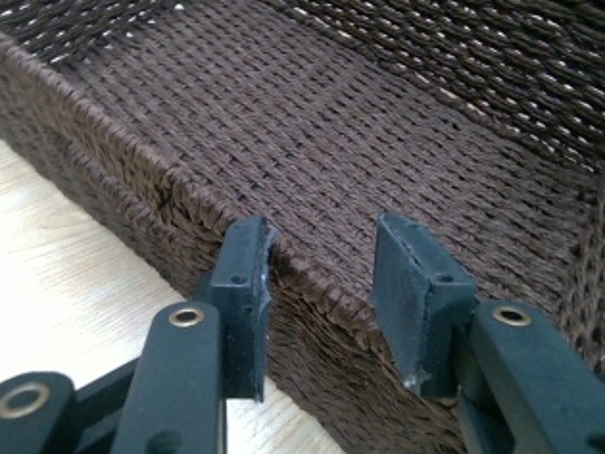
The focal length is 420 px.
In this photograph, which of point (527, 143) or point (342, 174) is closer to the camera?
point (342, 174)

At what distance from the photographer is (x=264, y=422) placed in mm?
194

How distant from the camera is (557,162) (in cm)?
28.4

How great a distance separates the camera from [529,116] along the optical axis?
0.28m

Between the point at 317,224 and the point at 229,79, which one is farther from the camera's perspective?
the point at 229,79

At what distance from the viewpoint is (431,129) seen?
0.951 ft

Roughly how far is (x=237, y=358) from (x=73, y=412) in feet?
0.09

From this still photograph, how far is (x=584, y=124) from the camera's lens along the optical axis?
0.27 meters

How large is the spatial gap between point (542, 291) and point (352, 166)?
0.414 feet

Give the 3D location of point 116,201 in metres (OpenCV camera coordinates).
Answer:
(-0.088, -0.012, 0.190)

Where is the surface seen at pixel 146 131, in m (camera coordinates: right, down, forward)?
(-0.099, -0.060, 0.258)

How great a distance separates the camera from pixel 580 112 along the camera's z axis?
0.26 meters

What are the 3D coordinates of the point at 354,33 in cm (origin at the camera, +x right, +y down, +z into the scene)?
(4.1, -15.6, 33.8)

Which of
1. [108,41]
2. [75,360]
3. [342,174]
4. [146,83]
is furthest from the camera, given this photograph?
[108,41]

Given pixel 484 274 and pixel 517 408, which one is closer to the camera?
pixel 517 408

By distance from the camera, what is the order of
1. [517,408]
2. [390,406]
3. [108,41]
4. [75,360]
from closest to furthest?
[517,408], [390,406], [75,360], [108,41]

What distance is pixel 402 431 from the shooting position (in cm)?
12.2

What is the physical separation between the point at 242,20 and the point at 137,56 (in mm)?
97

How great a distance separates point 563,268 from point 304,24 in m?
0.27

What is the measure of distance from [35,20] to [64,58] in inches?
1.11

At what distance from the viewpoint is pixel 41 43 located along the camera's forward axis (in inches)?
10.60

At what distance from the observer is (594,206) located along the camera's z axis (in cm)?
25.5

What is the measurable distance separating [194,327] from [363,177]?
8.14 inches
